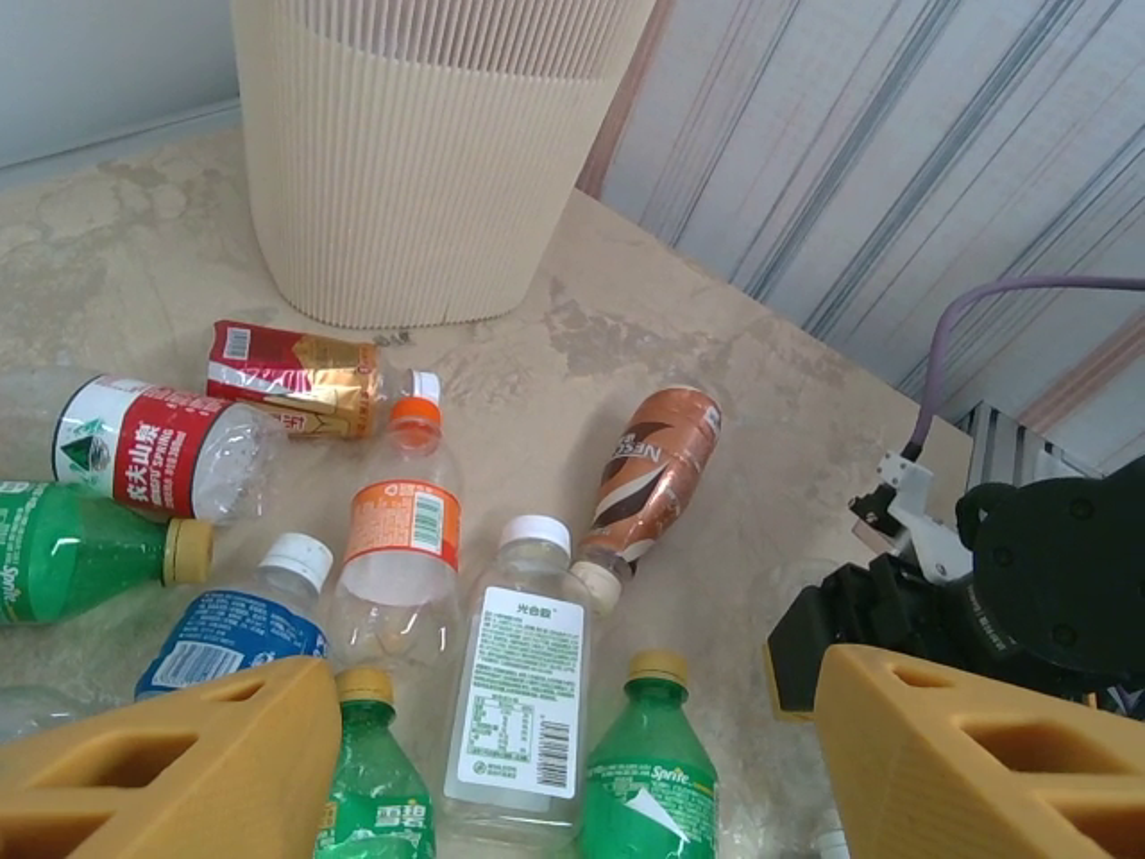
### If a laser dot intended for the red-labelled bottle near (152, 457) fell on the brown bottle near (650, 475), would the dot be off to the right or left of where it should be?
right

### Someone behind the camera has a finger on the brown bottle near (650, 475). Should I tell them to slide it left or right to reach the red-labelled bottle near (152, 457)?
left

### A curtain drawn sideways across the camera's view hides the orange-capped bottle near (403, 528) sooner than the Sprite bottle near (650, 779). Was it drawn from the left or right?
left

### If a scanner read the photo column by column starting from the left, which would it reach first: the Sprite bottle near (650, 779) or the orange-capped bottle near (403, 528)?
the orange-capped bottle

